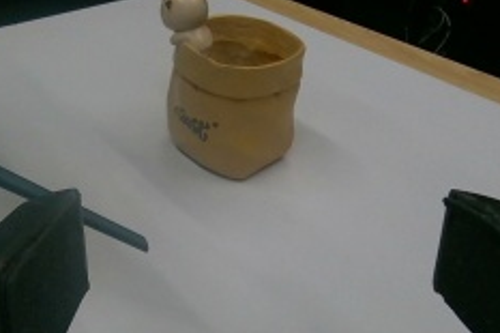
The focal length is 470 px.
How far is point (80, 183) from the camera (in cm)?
28.8
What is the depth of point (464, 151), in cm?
32.7
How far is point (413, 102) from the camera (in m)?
0.378
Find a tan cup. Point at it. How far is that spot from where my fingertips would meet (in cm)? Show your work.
Where the fingertips would meet: pixel (256, 233), depth ≈ 11.2 cm
Tan cup: pixel (234, 82), depth ≈ 25.0 cm
Ahead = object depth - fingertip depth = 25.0 - 11.2 = 13.8 cm
Right of the fingertips ≈ 0.0 cm
Down from the fingertips ≈ -7.1 cm
Distance = sqrt(ahead^2 + right^2 + down^2) = sqrt(13.8^2 + 0.0^2 + (-7.1)^2) = 15.5 cm
